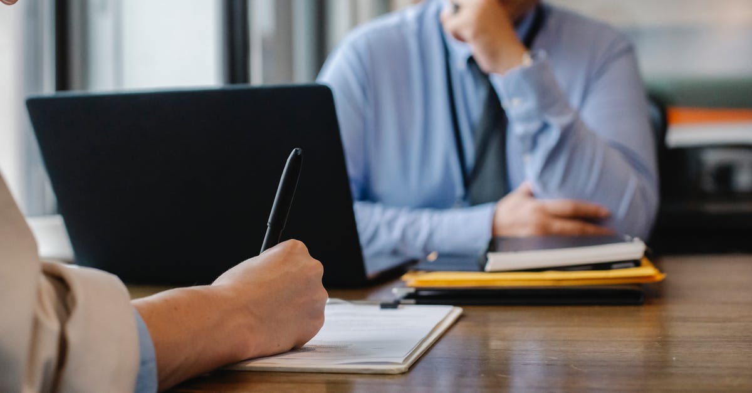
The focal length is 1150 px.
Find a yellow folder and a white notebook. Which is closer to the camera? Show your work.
Yellow folder: pixel (535, 277), depth ≈ 113.4 cm
White notebook: pixel (363, 340), depth ≈ 95.0 cm
Comparison: 95.0 < 113.4
Closer to the camera: white notebook
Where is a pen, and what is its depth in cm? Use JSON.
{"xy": [282, 199], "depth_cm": 98.9}
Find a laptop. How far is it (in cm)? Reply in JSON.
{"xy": [198, 182], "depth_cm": 115.1}
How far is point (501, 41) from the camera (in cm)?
164.7
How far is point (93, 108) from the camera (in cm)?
116.4
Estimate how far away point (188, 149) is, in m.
1.144
